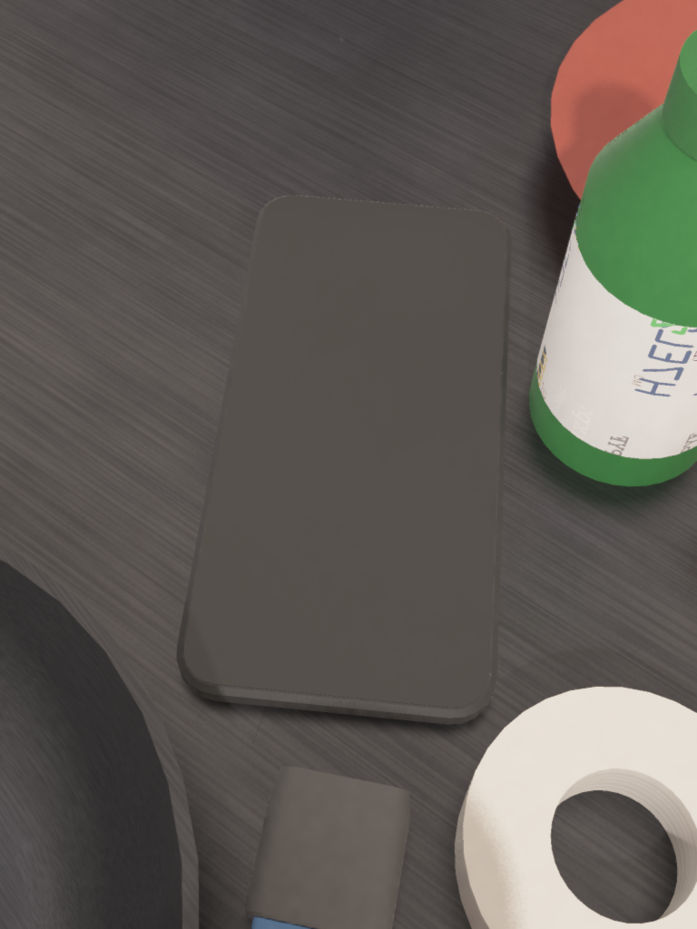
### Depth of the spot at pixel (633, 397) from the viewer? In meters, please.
0.269 metres

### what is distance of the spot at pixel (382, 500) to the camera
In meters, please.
0.291 metres

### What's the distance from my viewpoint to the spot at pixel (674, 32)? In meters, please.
0.378 metres

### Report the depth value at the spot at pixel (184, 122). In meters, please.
0.372 metres

